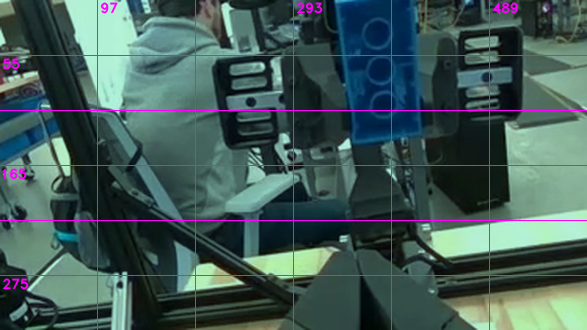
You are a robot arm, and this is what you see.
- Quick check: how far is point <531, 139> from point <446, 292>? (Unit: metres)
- 3.0 metres
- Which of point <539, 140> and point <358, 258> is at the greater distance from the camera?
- point <539, 140>
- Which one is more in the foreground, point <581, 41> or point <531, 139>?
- point <531, 139>
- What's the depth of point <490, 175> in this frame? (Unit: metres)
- 2.5 metres
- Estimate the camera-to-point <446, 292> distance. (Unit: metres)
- 0.7 metres
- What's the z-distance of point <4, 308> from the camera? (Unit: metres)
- 0.8 metres
